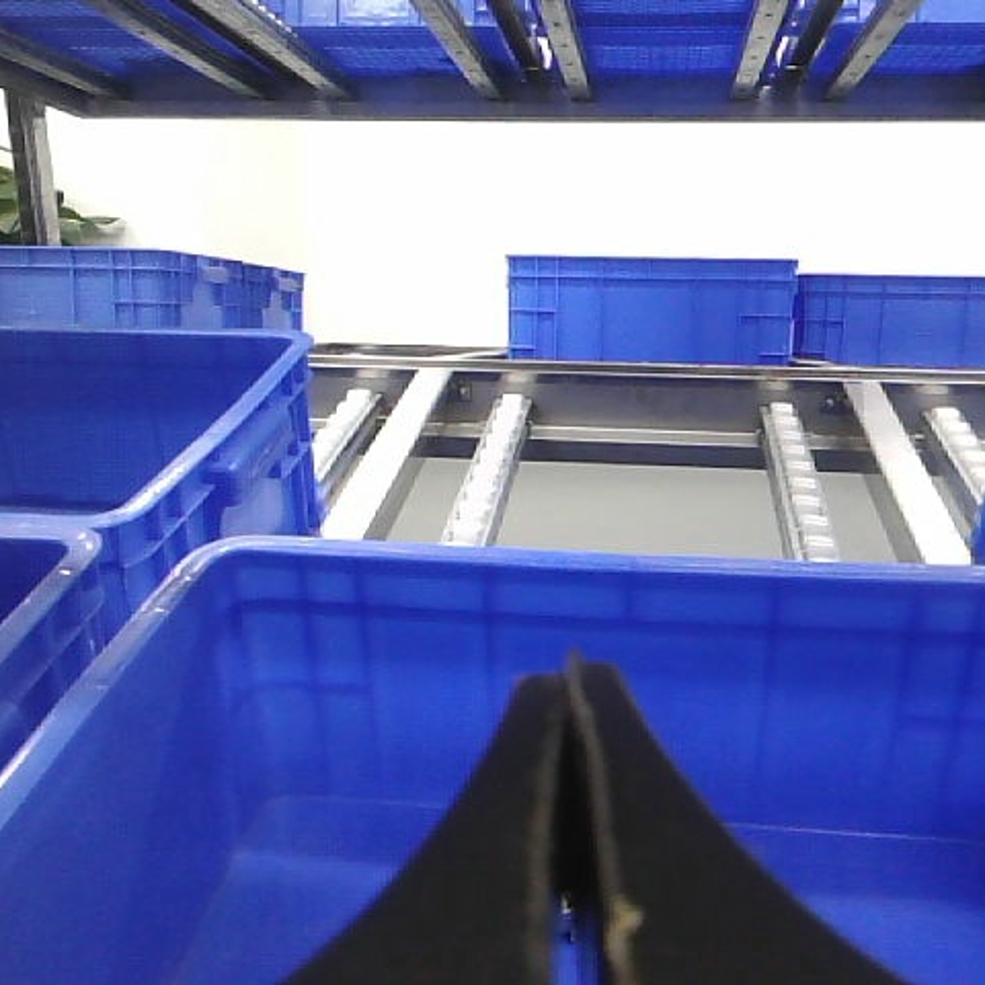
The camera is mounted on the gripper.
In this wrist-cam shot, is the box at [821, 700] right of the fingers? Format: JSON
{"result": true}
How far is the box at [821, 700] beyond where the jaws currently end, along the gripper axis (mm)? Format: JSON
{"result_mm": 319}
